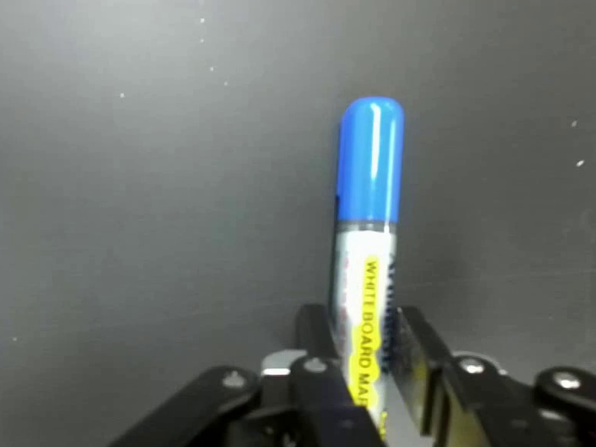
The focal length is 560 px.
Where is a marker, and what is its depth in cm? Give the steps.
Location: (371, 135)
Endpoints: (333, 263), (393, 267)
Apparent span = √((393 - 333)² + (267 - 263)²) = 60 px
True span ≈ 1.8 cm
Depth = focal length · true span / apparent span = 560 · 1.8 / 60 = 16.8 cm
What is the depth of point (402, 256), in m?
0.183
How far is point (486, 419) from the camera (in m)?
0.099
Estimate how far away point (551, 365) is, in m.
0.191
